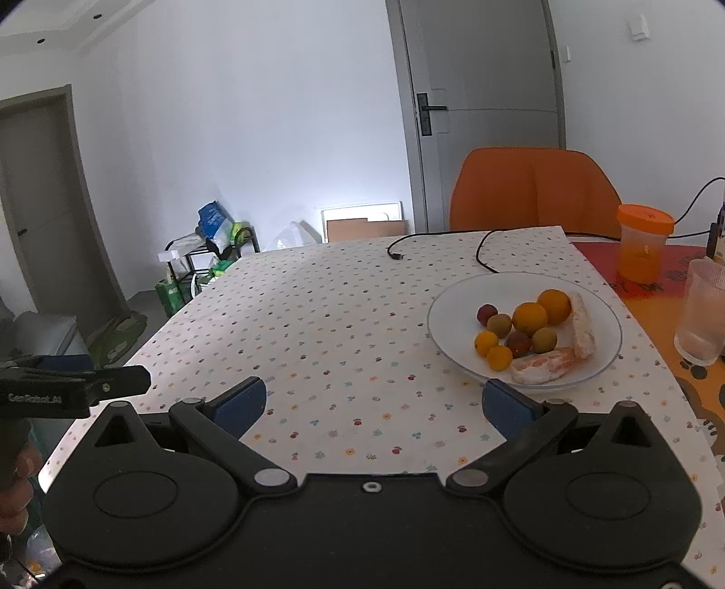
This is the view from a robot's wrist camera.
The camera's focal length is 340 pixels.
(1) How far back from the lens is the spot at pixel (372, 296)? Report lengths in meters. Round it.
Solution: Around 0.49 meters
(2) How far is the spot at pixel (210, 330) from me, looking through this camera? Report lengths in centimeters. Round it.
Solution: Around 47 centimeters
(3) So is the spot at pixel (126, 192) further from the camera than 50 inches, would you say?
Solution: Yes
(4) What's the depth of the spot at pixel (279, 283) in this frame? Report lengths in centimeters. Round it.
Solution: Around 58 centimeters
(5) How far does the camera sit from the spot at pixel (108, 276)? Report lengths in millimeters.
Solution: Around 2183 millimeters
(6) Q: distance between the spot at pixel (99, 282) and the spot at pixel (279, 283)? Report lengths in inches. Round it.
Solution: Around 102 inches
